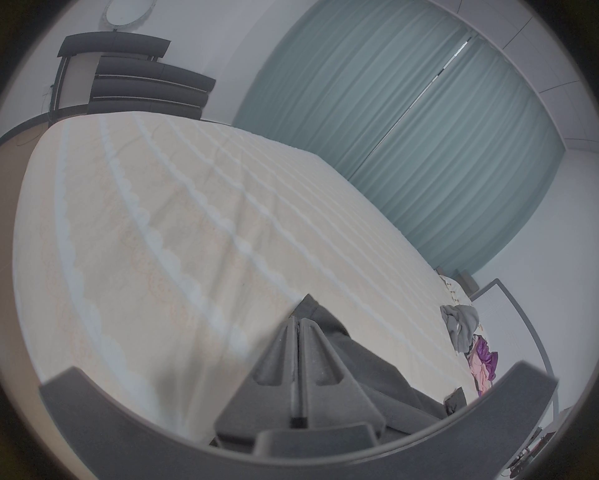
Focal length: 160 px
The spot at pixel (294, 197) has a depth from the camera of 347 millimetres.
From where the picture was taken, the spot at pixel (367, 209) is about 823 millimetres away.
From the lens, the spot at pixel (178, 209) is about 151 millimetres away.
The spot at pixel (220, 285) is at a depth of 130 millimetres.
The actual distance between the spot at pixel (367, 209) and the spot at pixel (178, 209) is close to 847 millimetres.
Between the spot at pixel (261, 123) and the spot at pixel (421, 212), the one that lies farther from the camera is the spot at pixel (261, 123).
